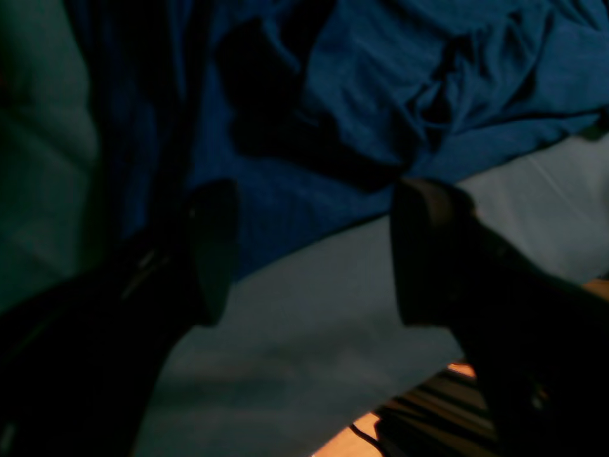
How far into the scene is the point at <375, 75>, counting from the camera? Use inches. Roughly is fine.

8 in

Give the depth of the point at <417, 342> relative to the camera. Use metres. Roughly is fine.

0.21 m

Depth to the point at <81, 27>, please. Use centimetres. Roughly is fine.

15 cm

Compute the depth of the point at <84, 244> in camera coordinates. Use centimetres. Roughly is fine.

15 cm

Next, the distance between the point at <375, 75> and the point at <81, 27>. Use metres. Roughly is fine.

0.14 m

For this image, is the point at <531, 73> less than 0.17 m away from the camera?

nope

